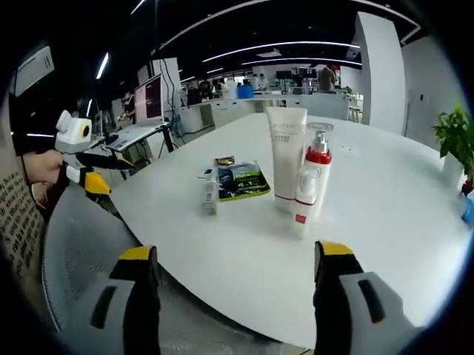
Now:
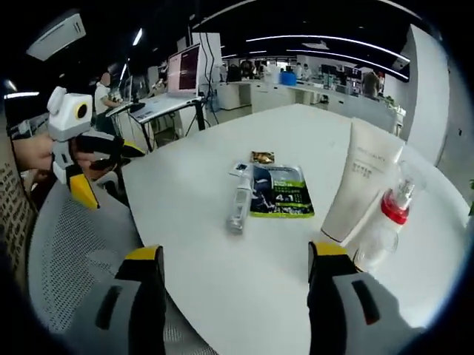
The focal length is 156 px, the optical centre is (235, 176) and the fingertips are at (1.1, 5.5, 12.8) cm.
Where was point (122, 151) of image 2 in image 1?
[117, 166]
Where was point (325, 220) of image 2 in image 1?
[274, 186]
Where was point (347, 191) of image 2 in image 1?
[278, 157]
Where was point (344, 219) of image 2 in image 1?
[285, 179]
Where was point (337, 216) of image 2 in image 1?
[280, 178]
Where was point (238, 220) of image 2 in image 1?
[209, 202]
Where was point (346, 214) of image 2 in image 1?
[285, 174]
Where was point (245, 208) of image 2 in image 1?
[214, 195]
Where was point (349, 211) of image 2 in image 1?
[286, 172]
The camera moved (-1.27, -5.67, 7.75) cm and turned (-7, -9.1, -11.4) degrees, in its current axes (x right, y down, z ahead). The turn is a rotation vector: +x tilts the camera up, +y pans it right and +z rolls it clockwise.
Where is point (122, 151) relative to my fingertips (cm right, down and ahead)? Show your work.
Same point in image 1: (117, 166)
Lens distortion: too large to triangulate
Depth: about 21.9 cm
Right of the camera: about -19.8 cm
Down from the camera: about -4.3 cm
From the fingertips = (right, down, depth) - fingertips = (-19.8, -4.3, 21.9) - (1.1, 5.5, 12.8) = (-20.9, -9.8, 9.1) cm
Between the fingers? no
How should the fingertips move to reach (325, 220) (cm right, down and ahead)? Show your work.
Same point in image 1: (274, 186)
Lens distortion: too large to triangulate
Depth: about 18.5 cm
Right of the camera: about 12.5 cm
Down from the camera: about 6.0 cm
From the fingertips = (right, down, depth) - fingertips = (12.5, 6.0, 18.5) - (1.1, 5.5, 12.8) = (11.4, 0.5, 5.7) cm
Between the fingers? no
